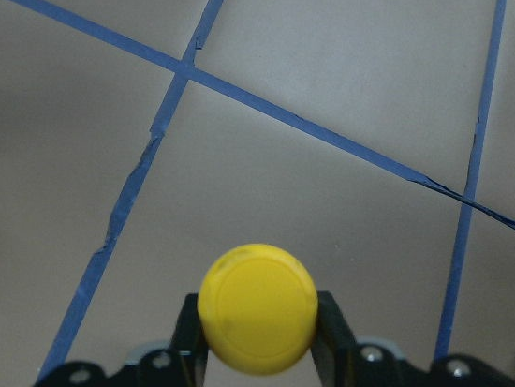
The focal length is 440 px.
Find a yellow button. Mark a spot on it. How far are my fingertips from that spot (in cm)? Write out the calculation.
Where the fingertips would meet: pixel (256, 320), depth ≈ 16.0 cm
Yellow button: pixel (257, 295), depth ≈ 14.2 cm
Forward = object depth - fingertip depth = 14.2 - 16.0 = -1.8 cm
Right of the fingertips ≈ -0.1 cm
Down from the fingertips ≈ -1.5 cm
Total distance = sqrt(forward^2 + right^2 + down^2) = sqrt((-1.8)^2 + (-0.1)^2 + (-1.5)^2) = 2.3 cm
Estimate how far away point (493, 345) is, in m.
0.33
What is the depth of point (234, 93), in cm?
30.9
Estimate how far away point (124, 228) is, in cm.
26.9
